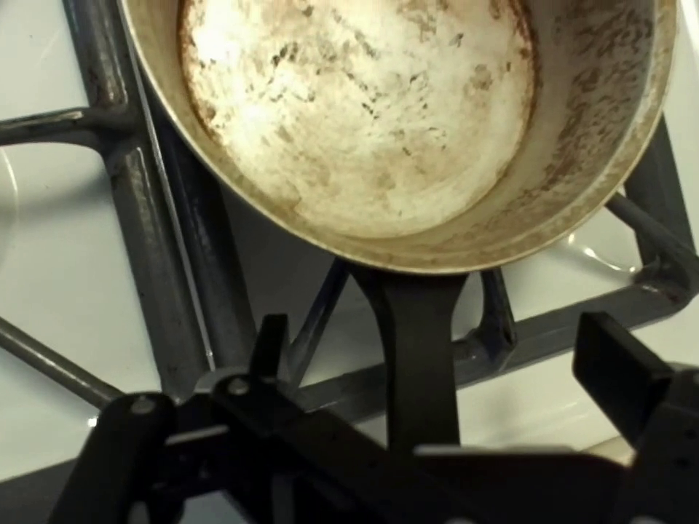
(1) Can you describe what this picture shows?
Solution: A robot gripper with black fingers is positioned around the black handle of a worn, stained metal pan resting on the dark grates of a white stovetop.
(2) How far back from the lens is the burner grate @ (x=565, y=326)? Round it.
Solution: 10 inches
(3) How far is it from the saucepan @ (x=368, y=132) over to the burner grate @ (x=565, y=326)? Round it.
Solution: 5 inches
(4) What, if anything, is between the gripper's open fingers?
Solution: The black handle of a pan is between the open fingers, but they aren't closed on it.
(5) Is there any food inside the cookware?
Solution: No, it's empty.
